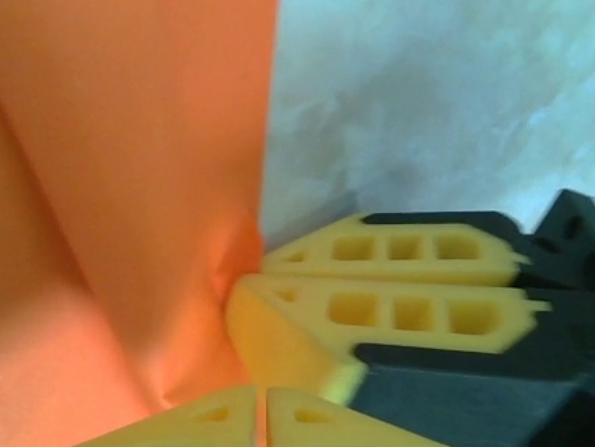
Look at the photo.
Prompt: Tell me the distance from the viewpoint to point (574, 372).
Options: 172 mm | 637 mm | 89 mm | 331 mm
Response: 89 mm

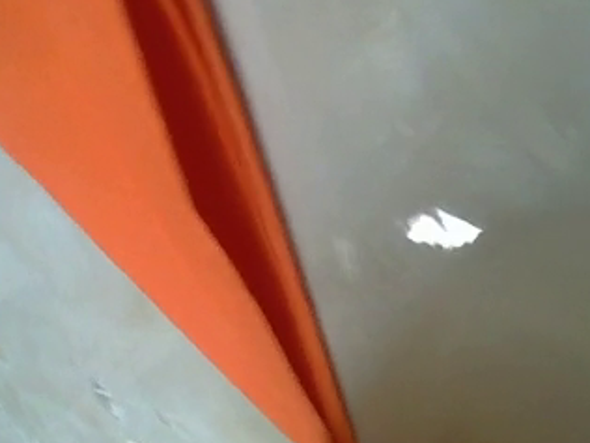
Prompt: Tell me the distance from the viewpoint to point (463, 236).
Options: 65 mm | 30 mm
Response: 65 mm

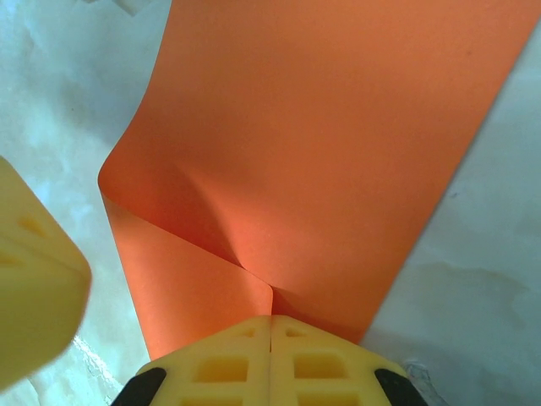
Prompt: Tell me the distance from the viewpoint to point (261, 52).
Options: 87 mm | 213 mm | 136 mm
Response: 87 mm

